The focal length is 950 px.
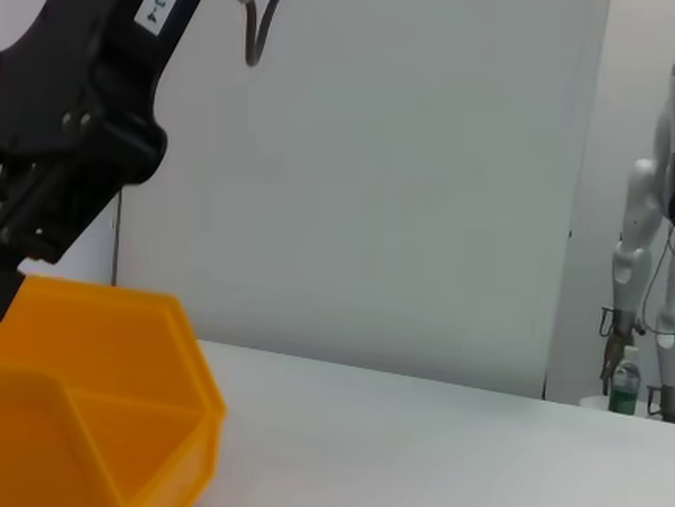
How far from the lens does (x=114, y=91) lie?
299 millimetres

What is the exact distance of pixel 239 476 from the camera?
0.580 metres

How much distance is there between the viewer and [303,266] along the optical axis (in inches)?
32.46

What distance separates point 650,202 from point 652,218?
0.038 metres

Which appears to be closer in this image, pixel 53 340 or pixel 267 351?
pixel 53 340

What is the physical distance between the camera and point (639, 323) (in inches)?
87.16

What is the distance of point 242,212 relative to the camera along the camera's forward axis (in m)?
0.825

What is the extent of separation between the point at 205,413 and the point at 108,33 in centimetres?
26.4

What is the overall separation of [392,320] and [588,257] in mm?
1737

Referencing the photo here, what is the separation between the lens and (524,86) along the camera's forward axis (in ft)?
2.481

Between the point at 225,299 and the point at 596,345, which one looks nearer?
the point at 225,299

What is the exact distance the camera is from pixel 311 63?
2.584 ft

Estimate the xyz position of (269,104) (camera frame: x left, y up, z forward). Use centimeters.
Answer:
(5.7, 12.6, 80.1)

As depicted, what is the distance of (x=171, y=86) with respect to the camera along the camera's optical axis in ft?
2.677

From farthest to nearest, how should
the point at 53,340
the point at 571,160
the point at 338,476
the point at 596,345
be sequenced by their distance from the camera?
the point at 596,345, the point at 571,160, the point at 338,476, the point at 53,340

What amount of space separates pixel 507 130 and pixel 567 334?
1850 millimetres

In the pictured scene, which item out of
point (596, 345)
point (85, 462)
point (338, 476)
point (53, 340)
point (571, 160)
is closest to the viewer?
point (85, 462)

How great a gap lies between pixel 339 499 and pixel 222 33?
0.415m

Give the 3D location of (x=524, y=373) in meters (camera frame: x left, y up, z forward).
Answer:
(-0.158, -0.101, 0.802)

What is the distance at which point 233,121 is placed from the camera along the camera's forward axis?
81.1 centimetres

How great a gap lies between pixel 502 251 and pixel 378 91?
16.6 centimetres

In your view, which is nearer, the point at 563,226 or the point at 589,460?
the point at 589,460

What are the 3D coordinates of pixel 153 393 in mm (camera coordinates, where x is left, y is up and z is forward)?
(99, -75, 515)
